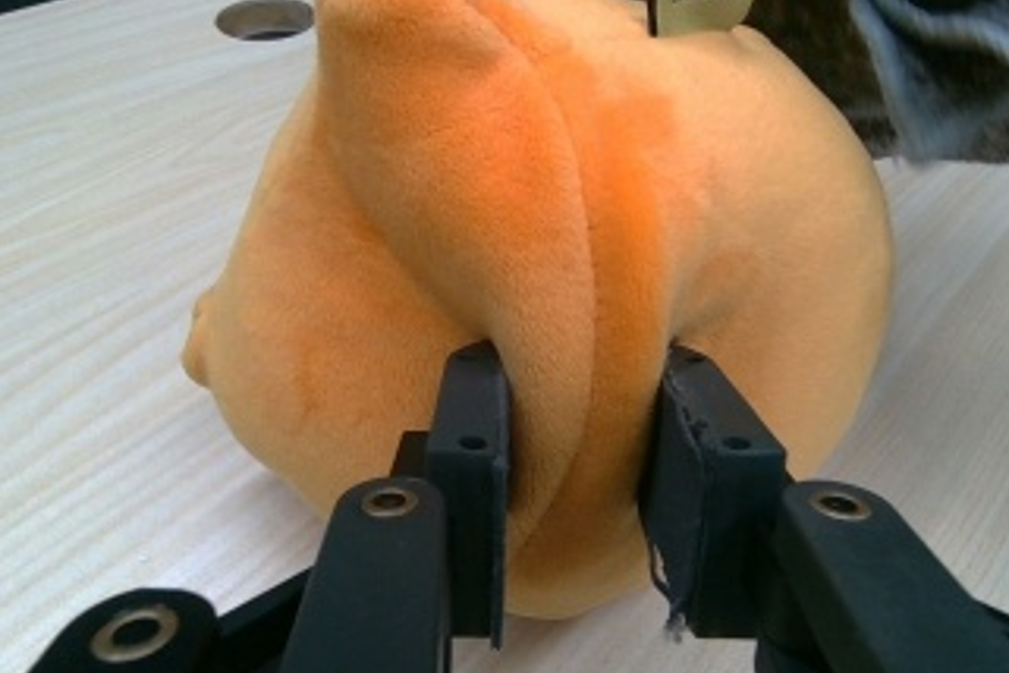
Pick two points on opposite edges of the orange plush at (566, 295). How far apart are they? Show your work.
Physical size ≈ 12.1 cm
Edges: (260, 177), (853, 406)
Size in pixels = sqrt((853 - 260)^2 + (406 - 177)^2) = 636 px
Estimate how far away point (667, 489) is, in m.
0.087
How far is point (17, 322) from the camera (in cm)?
20.6
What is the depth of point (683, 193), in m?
0.105
